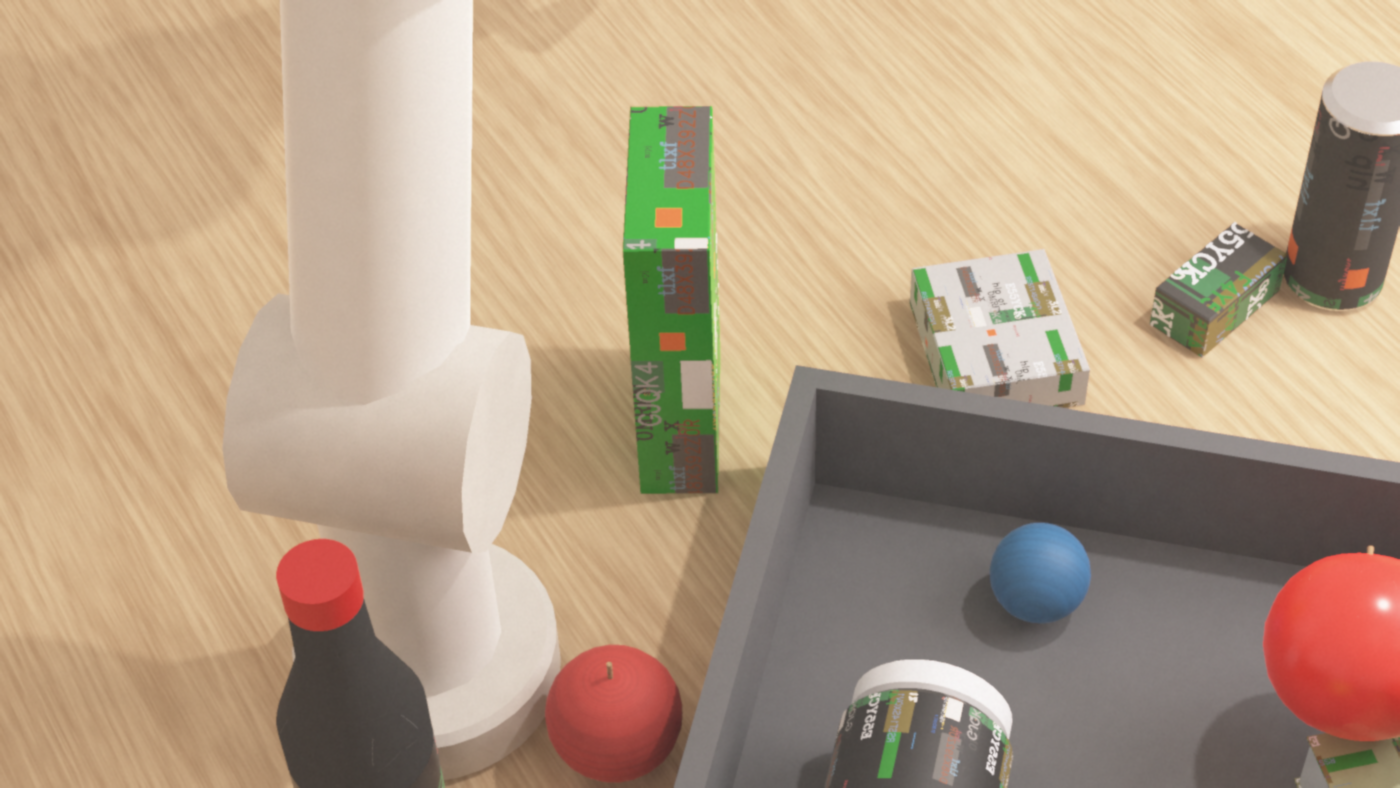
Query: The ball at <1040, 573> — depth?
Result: around 109.9 cm
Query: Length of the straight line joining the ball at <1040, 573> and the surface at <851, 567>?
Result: around 10.1 cm
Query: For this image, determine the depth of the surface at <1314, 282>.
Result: around 124.9 cm
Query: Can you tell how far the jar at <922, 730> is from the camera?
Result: around 100.4 cm
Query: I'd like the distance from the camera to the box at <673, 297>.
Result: around 108.5 cm
